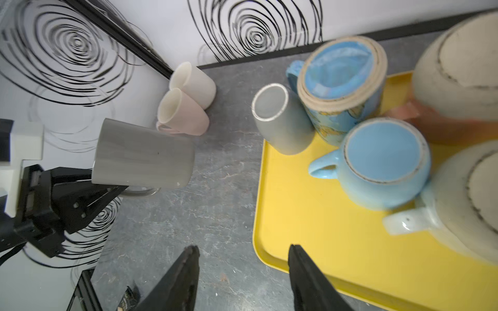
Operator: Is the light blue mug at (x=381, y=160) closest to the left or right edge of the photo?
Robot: Right
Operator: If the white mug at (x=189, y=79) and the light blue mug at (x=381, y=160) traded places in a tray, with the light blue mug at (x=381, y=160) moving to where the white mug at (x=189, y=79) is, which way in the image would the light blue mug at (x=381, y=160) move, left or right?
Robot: Left
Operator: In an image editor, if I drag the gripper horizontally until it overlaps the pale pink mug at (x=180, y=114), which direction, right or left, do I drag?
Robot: Left
